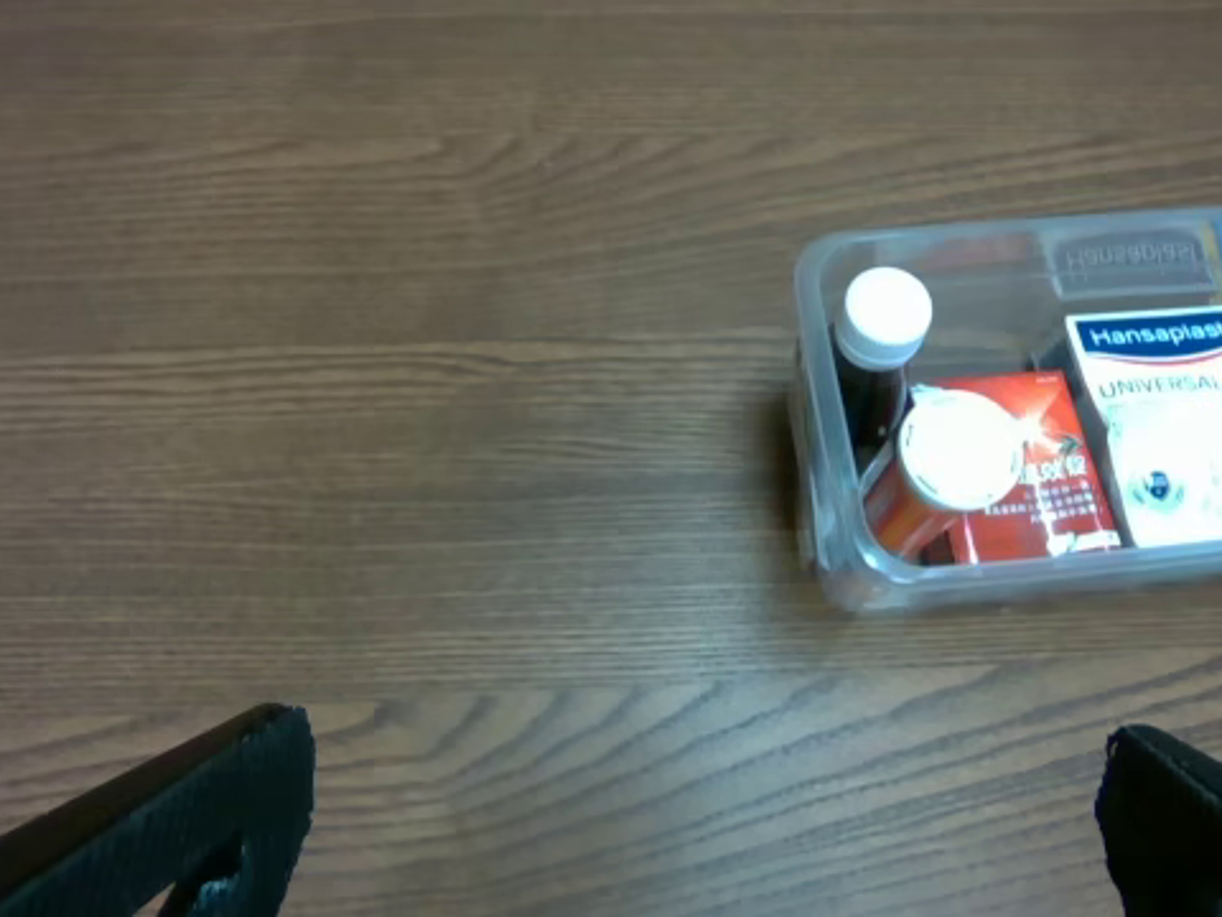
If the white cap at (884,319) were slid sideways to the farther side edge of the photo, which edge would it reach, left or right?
left
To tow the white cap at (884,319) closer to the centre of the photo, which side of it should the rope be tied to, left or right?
left
